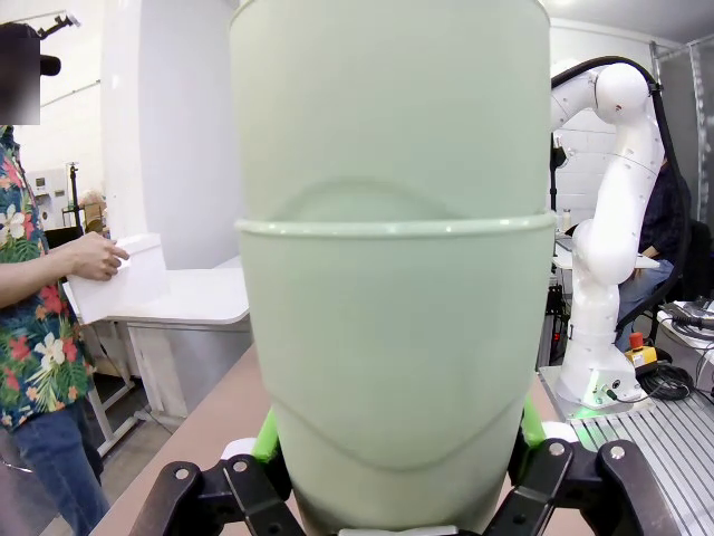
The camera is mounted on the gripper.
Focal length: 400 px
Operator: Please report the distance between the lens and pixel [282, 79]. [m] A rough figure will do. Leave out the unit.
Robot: 0.06
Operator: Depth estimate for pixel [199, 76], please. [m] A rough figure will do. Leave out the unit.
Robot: 2.26
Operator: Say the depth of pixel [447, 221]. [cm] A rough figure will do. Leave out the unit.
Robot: 6
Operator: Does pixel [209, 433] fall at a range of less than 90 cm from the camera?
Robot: yes
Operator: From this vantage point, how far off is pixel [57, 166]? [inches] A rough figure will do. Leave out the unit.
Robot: 97
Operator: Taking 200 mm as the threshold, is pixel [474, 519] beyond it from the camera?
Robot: no
